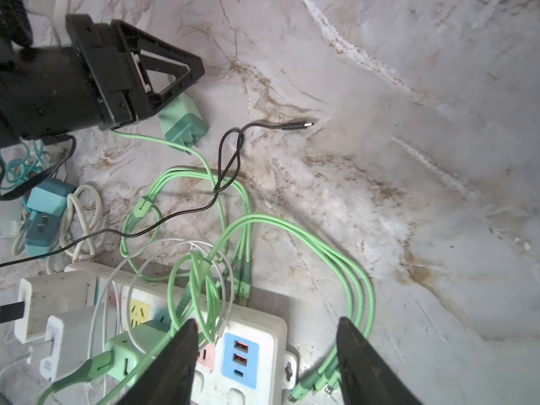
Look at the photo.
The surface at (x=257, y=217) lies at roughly 0.200 metres from the camera.
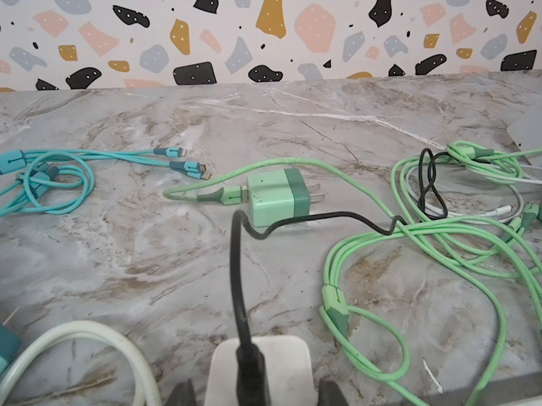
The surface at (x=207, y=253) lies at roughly 0.262 metres from the camera.
